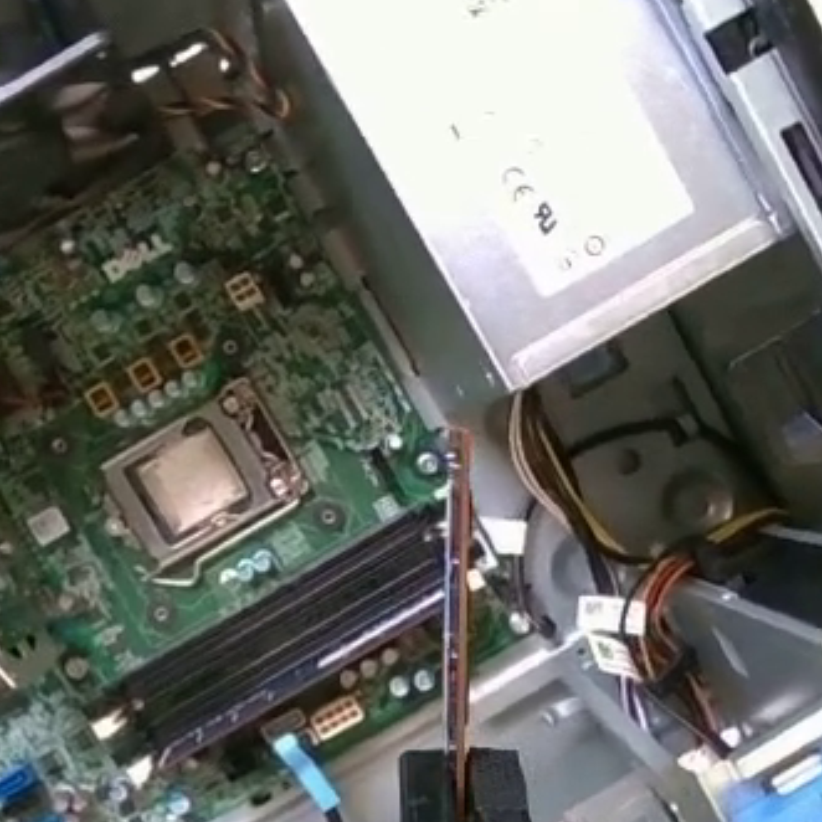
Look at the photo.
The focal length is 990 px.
> In the real world, how wide is the processor socket near (217, 473)?
[A] 0.019m
[B] 0.036m
[C] 0.068m
[C] 0.068m
> Tell me the distance from the viewpoint to the processor socket near (217, 473).
[A] 0.373m
[B] 0.621m
[C] 0.224m
[A] 0.373m
